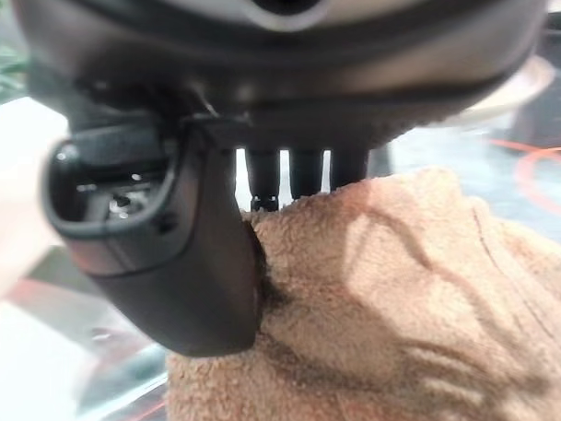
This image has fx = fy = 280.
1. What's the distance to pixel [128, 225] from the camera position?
4.6 cm
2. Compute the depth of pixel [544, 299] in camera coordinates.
9.7 cm
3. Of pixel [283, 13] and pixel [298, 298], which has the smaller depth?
Pixel [283, 13]
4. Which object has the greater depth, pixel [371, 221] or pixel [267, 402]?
Pixel [371, 221]
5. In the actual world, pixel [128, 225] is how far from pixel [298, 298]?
6.6 cm
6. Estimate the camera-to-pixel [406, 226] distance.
11.0 cm
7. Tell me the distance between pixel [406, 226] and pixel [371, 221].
1.4 cm
